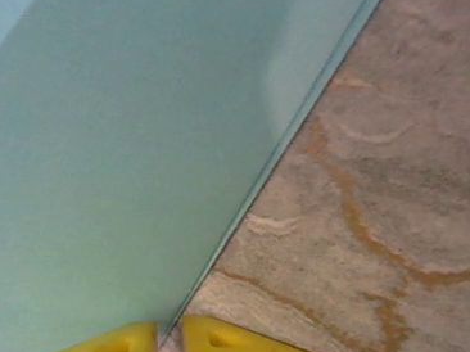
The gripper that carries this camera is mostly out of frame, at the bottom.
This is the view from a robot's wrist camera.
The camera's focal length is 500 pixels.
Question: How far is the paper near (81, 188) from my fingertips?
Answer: ~3.3 cm.

